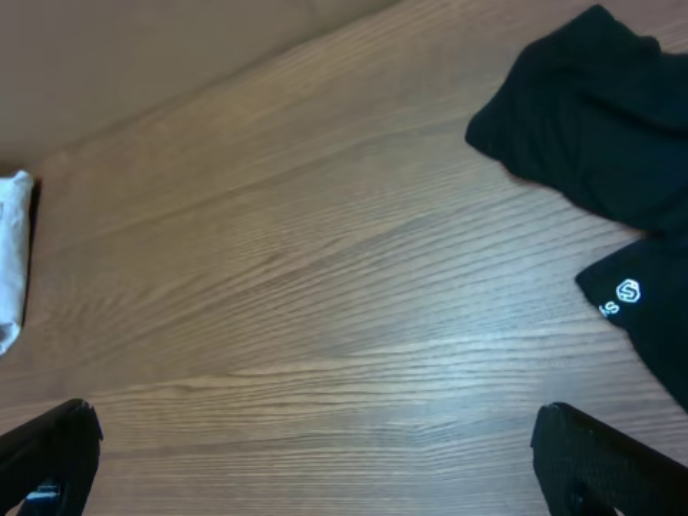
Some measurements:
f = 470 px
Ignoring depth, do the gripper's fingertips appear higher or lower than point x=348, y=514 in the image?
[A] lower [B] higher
B
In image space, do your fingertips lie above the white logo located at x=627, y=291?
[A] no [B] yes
A
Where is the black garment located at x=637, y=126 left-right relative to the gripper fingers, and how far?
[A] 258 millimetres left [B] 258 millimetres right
B
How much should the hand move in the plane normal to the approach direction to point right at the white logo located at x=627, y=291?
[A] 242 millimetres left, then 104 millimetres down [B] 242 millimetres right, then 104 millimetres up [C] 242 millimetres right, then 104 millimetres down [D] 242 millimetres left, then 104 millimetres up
C
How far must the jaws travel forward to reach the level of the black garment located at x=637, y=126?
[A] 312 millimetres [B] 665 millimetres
A
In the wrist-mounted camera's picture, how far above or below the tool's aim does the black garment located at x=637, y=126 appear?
12 millimetres up
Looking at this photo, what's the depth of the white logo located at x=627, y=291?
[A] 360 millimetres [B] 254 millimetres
A
